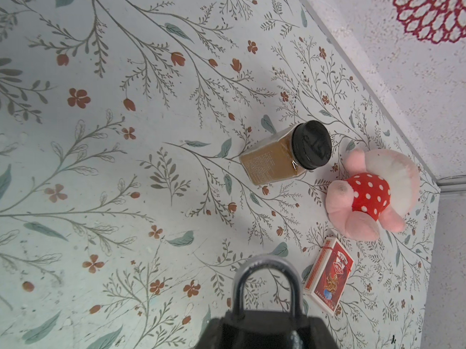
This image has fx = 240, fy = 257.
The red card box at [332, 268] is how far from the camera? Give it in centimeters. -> 35.4 cm.
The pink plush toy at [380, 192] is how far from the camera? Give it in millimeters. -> 358 mm.
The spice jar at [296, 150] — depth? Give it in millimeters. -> 223 mm.
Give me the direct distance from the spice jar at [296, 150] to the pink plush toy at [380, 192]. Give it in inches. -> 7.9 in.
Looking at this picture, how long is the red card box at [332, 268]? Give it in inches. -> 3.5 in.
